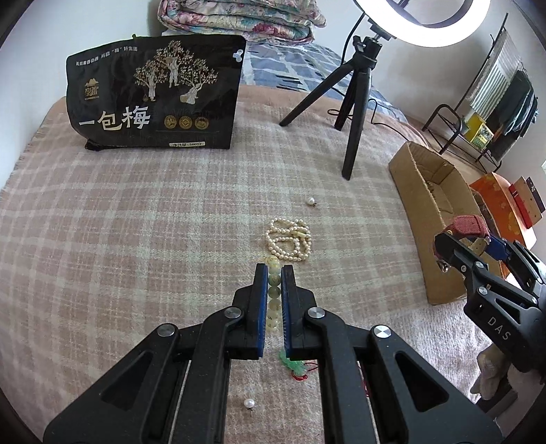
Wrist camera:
distance camera to the surface at column 284, row 273 (m) ... 0.11
range to the surface at column 122, row 305 (m) ... 0.14
line length the surface at column 122, row 305 to the surface at column 301, row 141 (m) ... 0.31
sensor-to-surface at column 327, row 39 distance (m) ... 1.05
